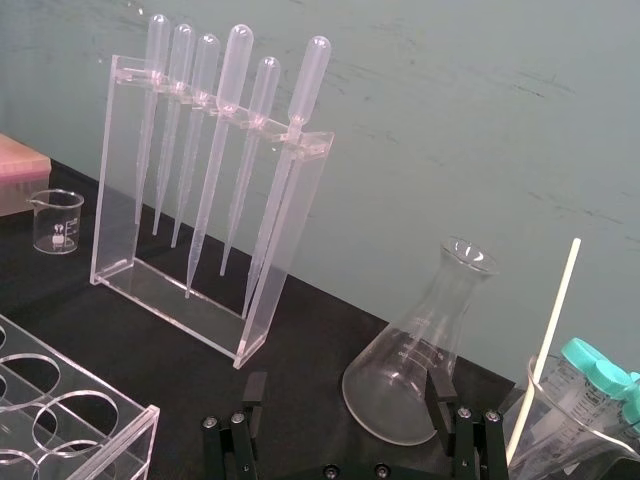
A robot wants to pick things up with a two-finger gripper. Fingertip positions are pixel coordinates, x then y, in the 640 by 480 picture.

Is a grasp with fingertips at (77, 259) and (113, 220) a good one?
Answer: No

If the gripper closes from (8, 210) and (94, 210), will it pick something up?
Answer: No

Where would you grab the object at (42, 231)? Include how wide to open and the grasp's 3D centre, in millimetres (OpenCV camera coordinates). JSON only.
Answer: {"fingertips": [[13, 225], [94, 228]], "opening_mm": 62, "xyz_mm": [-247, -17, 360]}

